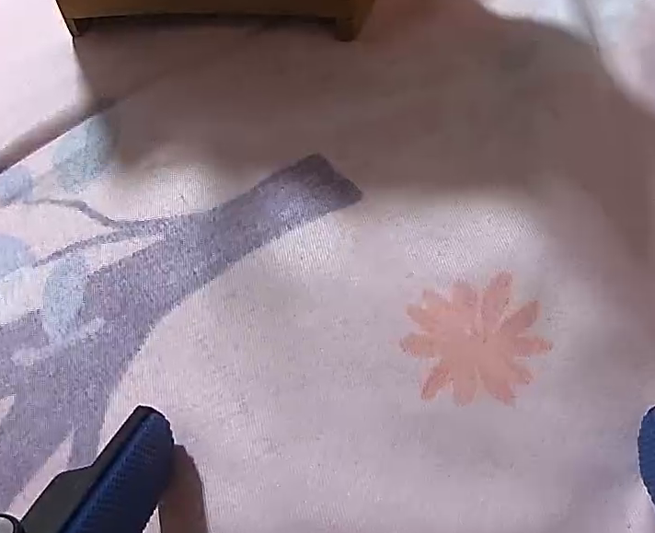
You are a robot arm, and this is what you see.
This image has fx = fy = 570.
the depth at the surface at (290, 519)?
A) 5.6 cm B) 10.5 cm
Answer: B) 10.5 cm
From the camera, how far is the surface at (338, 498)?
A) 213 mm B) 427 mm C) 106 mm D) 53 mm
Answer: C) 106 mm
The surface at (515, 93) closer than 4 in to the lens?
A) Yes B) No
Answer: B) No
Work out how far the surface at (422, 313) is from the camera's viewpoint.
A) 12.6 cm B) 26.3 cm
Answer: A) 12.6 cm
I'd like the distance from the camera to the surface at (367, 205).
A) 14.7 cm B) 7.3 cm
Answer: A) 14.7 cm
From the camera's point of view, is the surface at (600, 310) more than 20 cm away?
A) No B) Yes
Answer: A) No
